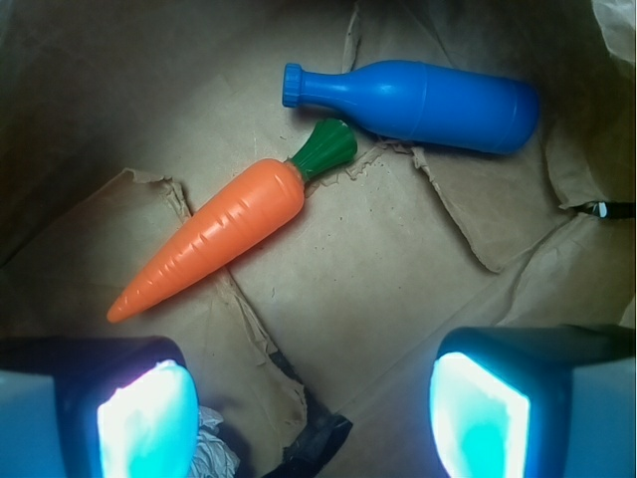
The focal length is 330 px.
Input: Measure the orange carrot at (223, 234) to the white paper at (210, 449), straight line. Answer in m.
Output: 0.084 meters
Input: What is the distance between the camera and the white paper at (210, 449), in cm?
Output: 12.3 centimeters
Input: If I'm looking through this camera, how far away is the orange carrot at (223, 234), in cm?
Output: 13.2 centimeters
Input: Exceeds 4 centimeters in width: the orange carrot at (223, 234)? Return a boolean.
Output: False
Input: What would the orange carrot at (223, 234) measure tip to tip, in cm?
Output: 12.7 centimeters
